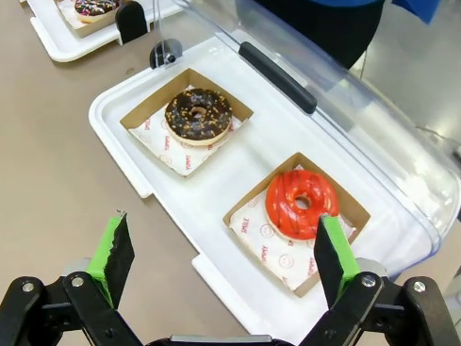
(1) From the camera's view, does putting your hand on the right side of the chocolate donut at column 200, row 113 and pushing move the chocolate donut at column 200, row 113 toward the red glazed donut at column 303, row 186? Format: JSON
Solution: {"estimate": "no"}
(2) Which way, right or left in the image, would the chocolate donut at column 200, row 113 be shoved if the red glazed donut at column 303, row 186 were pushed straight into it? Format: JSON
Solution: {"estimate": "left"}
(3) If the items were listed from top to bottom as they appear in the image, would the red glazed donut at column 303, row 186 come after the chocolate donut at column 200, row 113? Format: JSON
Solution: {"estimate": "yes"}
